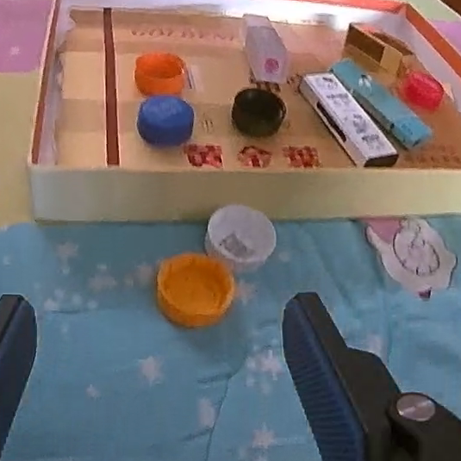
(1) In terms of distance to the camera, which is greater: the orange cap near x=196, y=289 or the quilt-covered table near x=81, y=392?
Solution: In terms of distance to the camera, between the orange cap near x=196, y=289 and the quilt-covered table near x=81, y=392 the larger belongs to the orange cap.
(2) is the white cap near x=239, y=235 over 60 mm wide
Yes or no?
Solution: no
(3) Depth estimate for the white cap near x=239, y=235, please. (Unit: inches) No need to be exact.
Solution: The distance between the lens and the white cap near x=239, y=235 is 9 in.
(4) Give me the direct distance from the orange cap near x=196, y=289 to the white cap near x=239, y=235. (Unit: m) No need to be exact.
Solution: The distance separating the orange cap near x=196, y=289 and the white cap near x=239, y=235 is roughly 0.03 m.
